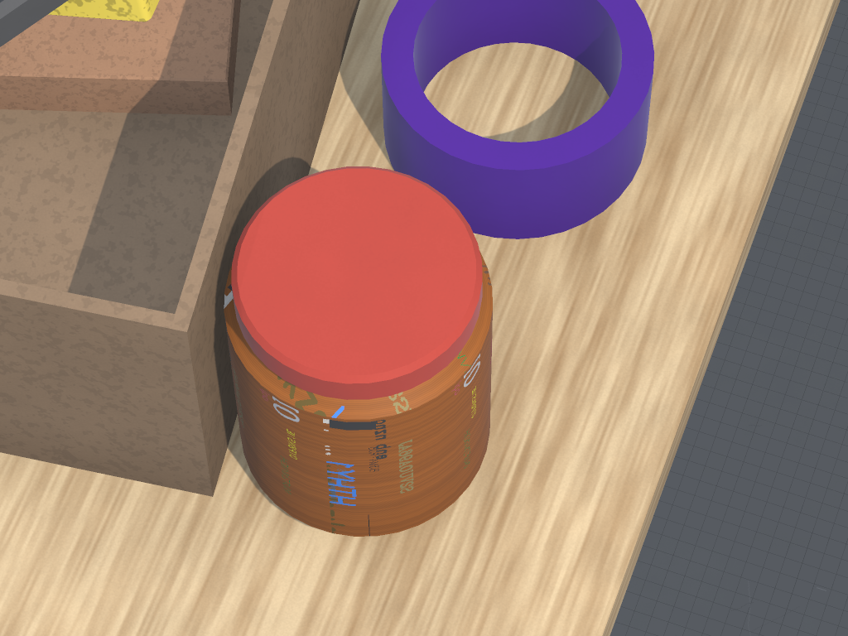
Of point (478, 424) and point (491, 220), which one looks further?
point (491, 220)

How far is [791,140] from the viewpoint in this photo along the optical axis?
2.144m

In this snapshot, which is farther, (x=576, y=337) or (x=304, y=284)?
(x=576, y=337)

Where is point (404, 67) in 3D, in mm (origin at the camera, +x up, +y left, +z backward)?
(91, 7, -1106)

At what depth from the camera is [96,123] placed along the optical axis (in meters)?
1.149

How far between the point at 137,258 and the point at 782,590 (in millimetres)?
941

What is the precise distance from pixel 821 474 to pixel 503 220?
941 mm

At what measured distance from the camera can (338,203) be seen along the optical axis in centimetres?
100.0

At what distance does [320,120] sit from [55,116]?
0.101 meters

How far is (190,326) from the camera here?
0.974 m

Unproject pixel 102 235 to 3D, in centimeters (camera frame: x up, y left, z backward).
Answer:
(3.0, 11.9, -112.5)

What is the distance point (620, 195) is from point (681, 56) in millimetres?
67

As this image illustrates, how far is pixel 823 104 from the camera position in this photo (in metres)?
2.158

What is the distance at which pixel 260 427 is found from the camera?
1022mm

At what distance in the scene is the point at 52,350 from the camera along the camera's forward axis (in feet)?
3.296

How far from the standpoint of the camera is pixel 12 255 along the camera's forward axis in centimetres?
112.1

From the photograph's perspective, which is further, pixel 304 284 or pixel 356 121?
pixel 356 121

